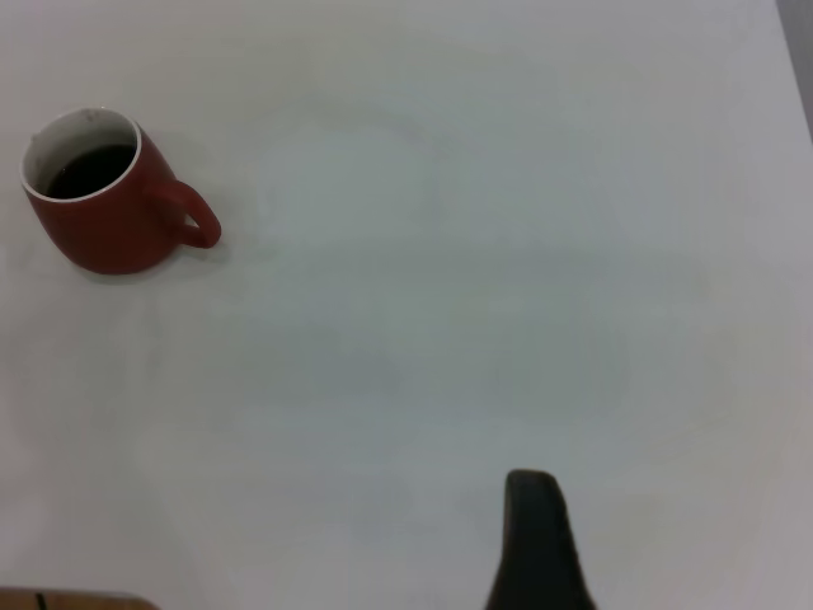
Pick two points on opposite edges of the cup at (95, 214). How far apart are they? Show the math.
True size ~ 9.6 cm
Edge pixels: (59, 247), (162, 157)
Size in the image = sqrt((162 - 59)**2 + (247 - 157)**2) = 137 px
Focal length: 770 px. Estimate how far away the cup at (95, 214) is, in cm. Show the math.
Depth = focal length * true size / size in the image = 770 * 9.6 / 137 = 54.0 cm
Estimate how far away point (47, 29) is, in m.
0.696
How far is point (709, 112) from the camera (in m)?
0.636
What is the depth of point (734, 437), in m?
0.504
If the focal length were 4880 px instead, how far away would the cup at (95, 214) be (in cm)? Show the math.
Depth = focal length * true size / size in the image = 4880 * 9.6 / 137 = 342.0 cm
